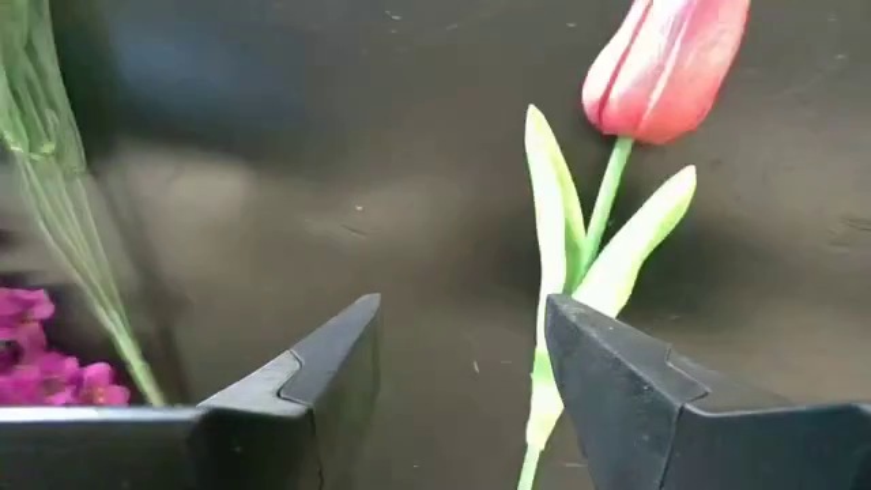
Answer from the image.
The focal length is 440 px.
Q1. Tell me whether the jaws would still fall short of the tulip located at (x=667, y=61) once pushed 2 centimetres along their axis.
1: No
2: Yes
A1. 2

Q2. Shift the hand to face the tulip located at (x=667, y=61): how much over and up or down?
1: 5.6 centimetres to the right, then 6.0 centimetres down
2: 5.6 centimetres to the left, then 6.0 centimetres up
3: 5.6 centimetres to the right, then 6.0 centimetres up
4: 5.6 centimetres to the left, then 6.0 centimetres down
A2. 3

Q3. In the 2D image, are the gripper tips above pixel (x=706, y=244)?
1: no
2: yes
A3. 1

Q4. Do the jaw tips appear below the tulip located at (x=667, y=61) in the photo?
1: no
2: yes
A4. 2

